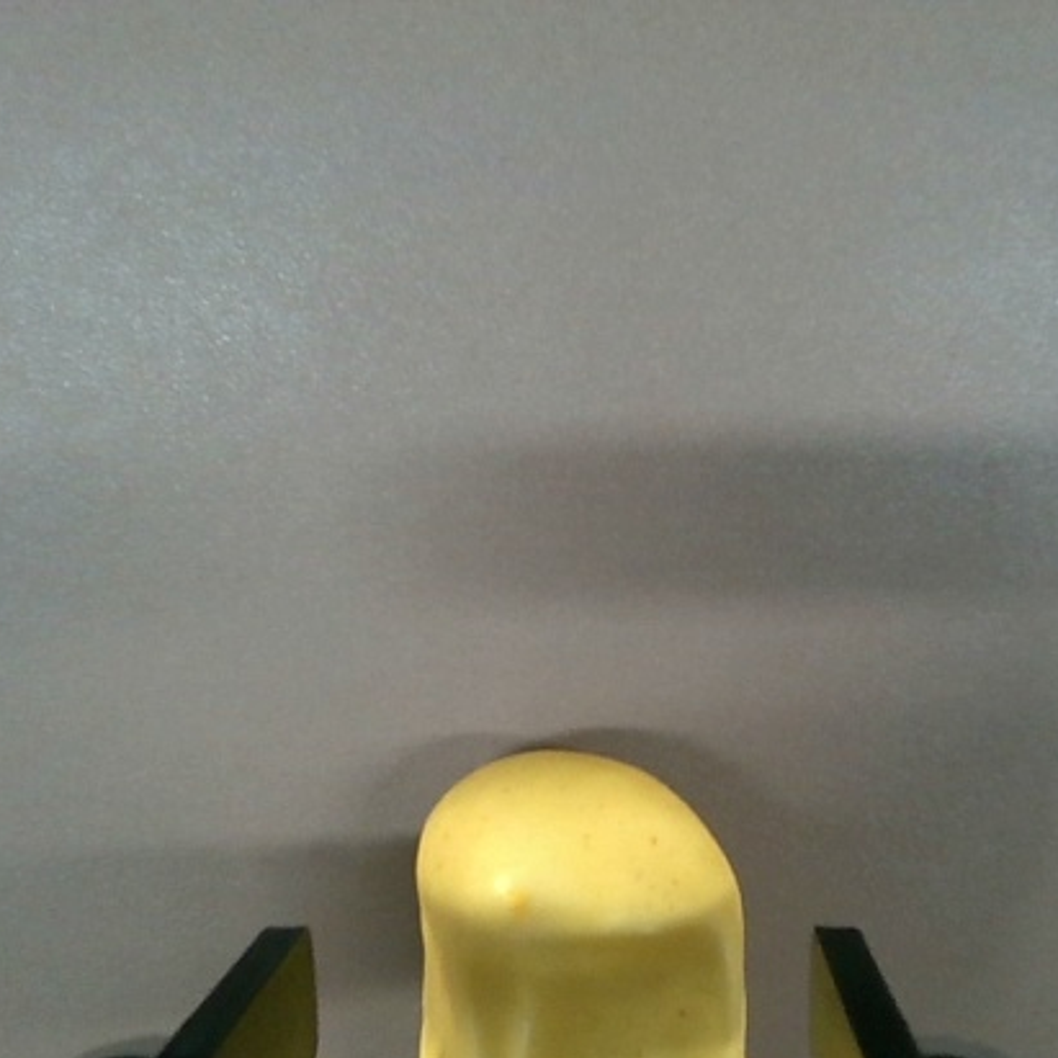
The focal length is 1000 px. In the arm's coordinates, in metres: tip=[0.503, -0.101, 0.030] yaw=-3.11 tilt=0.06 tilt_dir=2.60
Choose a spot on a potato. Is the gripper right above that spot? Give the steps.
Potato: pixel (577, 989)
Going straight down, the gripper lands at: (562, 1005)
Gap right in the image ~ 0.003 m
Gap up in the image ~ 0.009 m
Image right, in the arm's axes = (cos(yaw), sin(yaw)) = (cos(-3.11), sin(-3.11)) = (-1.000, -0.032)
Image up, in the arm's axes = (-sin(yaw), cos(yaw)) = (0.032, -1.000)
Move = gap right * image right + gap up * image up = 0.003 * (-1.000, -0.032) + 0.009 * (0.032, -1.000) = (-0.003, -0.009) m
New position = tip + move = (0.503, -0.101) + (-0.003, -0.009) = (0.500, -0.110) m
Distance to move = sqrt((-0.003)**2 + (-0.009)**2) = 0.009 m
Lined up (within 0.02 m)? 0.009 < 0.02, so yes
